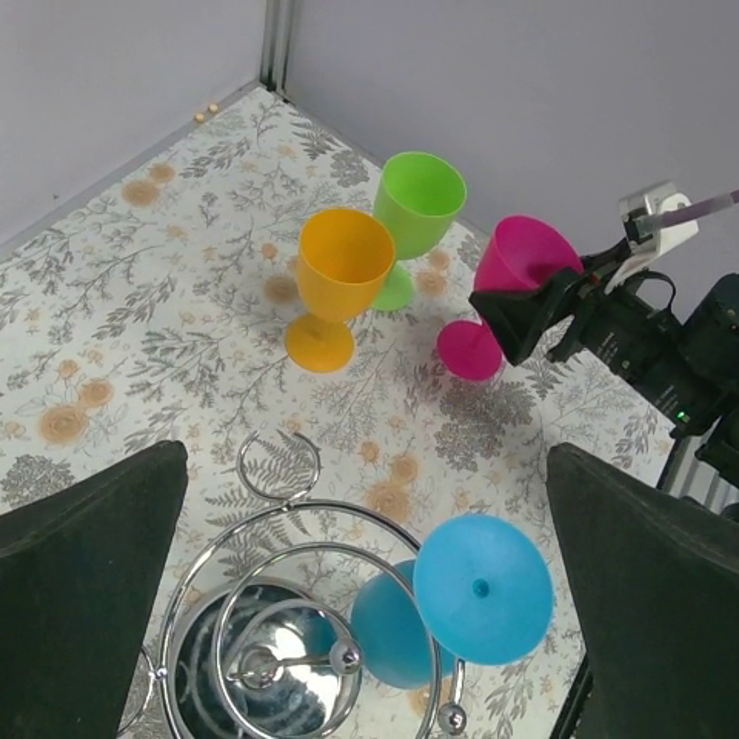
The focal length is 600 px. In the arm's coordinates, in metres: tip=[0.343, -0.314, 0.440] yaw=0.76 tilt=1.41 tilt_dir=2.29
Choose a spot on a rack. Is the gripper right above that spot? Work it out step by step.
Rack: at (267, 616)
Going straight down, the gripper lands at: (246, 643)
Offset right in the picture ≈ 0.015 m
Offset up in the picture ≈ 0.022 m
Picture right, in the arm's axes = (cos(yaw), sin(yaw)) = (cos(0.76), sin(0.76)) = (0.725, 0.689)
Picture up, in the arm's axes = (-sin(yaw), cos(yaw)) = (-0.689, 0.725)
Move = offset right * picture right + offset up * picture up = 0.015 * (0.725, 0.689) + 0.022 * (-0.689, 0.725) = (-0.004, 0.026) m
New position = tip + move = (0.343, -0.314) + (-0.004, 0.026) = (0.339, -0.288) m
Distance to move = sqrt((-0.004)^2 + 0.026^2) = 0.026 m
Lined up (within 0.02 m)? 0.026 >= 0.02, so no
